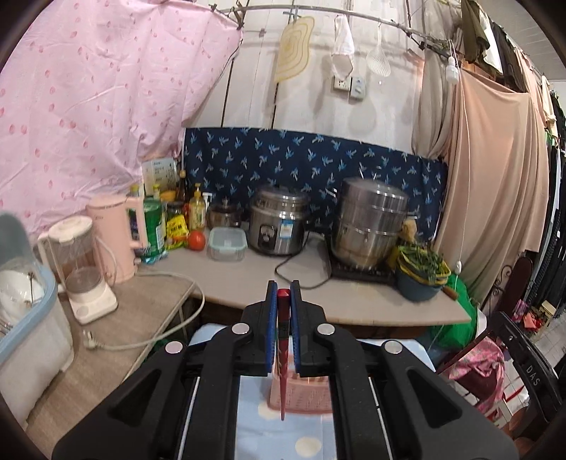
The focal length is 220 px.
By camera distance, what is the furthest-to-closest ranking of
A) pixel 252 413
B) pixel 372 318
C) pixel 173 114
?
pixel 173 114, pixel 372 318, pixel 252 413

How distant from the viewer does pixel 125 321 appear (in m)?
0.395

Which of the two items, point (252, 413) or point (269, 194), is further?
point (269, 194)

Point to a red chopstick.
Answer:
(282, 357)

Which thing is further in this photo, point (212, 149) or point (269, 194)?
point (212, 149)

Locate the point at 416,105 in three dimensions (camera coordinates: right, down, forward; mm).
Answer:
(791, -737, 958)

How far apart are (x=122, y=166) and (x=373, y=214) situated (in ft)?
3.095

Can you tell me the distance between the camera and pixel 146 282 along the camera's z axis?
554mm

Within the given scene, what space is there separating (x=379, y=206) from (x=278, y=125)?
2.329 feet

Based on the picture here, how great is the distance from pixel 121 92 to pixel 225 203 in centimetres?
72.4

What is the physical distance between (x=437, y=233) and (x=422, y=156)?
437 millimetres

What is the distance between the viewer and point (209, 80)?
0.913 m

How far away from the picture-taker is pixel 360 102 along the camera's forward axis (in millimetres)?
993

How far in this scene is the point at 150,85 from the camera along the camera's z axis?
2.078 feet

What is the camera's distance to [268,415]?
32.2 centimetres

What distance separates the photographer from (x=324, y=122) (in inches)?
41.39

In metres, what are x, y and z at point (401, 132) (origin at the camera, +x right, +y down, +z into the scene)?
(0.675, -0.554, 1.029)

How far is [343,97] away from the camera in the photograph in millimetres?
993
